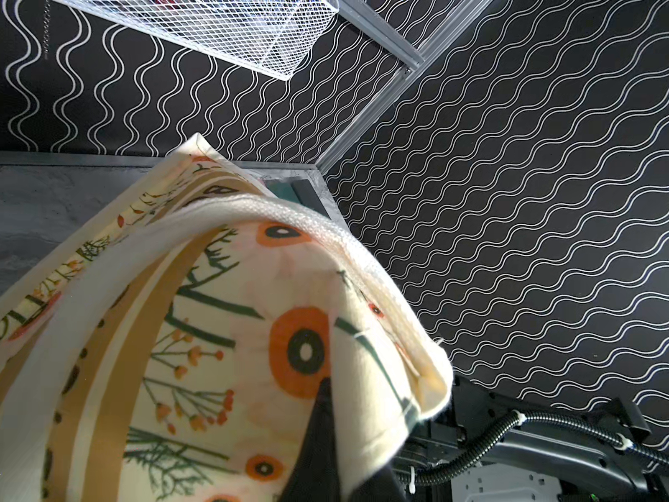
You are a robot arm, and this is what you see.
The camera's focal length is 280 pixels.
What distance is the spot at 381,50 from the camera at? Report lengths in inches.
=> 24.6 in.
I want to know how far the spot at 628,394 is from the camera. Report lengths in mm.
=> 561 mm.
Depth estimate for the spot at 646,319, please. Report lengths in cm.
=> 52.1 cm.
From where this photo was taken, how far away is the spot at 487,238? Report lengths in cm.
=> 67.4 cm.
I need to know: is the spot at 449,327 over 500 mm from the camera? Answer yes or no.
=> Yes.
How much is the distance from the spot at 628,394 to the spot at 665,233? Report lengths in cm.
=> 31.5 cm.
